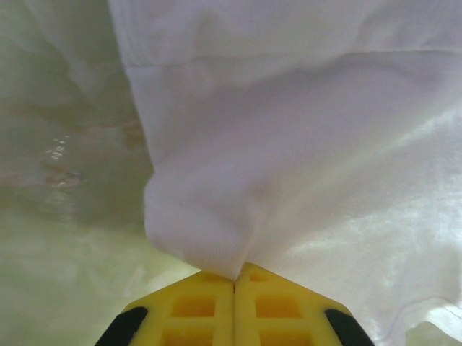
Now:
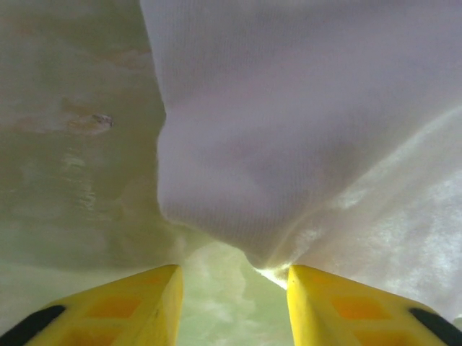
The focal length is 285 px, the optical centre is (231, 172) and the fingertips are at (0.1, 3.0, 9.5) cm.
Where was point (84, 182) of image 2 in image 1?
[60, 222]
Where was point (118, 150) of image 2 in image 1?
[86, 198]
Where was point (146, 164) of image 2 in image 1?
[111, 208]
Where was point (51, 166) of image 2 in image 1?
[33, 211]
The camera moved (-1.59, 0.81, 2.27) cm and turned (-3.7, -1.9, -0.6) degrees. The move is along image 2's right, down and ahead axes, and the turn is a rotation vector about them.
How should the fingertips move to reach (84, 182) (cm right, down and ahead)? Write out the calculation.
Match in image 1: (60, 222)
Lens distortion: small
Corrected for the turn = (60, 222) rotated by (3.7, 1.9, 0.6) degrees = (74, 201)
Parallax in y = 201 - 182 = 19 px
Pixels from centre = 201 - 172 = 29 px
Depth = (focal length * move down - pixels from centre * move ahead) / parallax = (285 * 0.81 - 29 * 2.27) / 19 = (230.85 - 65.83) / 19 = 165.02 / 19 = 8.7 cm
Right of the camera = (x - centre x) * depth / focal length = (84 - 231) * 8.7 / 285 = -4.5 cm
Down from the camera = (y - centre y) * depth / focal length = (182 - 172) * 8.7 / 285 = 0.3 cm
Offset = (right, down, depth) - fingertips = (-4.5, 0.3, 8.7) - (0.1, 3.0, 9.5) = (-4.6, -2.7, -0.8) cm
Between the fingers? no
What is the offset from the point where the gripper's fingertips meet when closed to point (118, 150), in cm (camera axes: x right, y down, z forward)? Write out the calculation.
Match in image 1: (86, 198)
Lens distortion: small
Corrected for the turn = (86, 198) rotated by (3.7, 1.9, 0.6) degrees = (98, 178)
Parallax in y = 178 - 150 = 28 px
Pixels from centre = 178 - 172 = 6 px
Depth = (focal length * move down - pixels from centre * move ahead) / parallax = (285 * 0.81 - 6 * 2.27) / 28 = (230.85 - 13.62) / 28 = 217.23 / 28 = 7.8 cm
Right of the camera = (x - centre x) * depth / focal length = (118 - 231) * 7.8 / 285 = -3.1 cm
Down from the camera = (y - centre y) * depth / focal length = (150 - 172) * 7.8 / 285 = -0.6 cm
Offset = (right, down, depth) - fingertips = (-3.1, -0.6, 7.8) - (0.1, 3.0, 9.5) = (-3.2, -3.6, -1.7) cm
Between the fingers? no
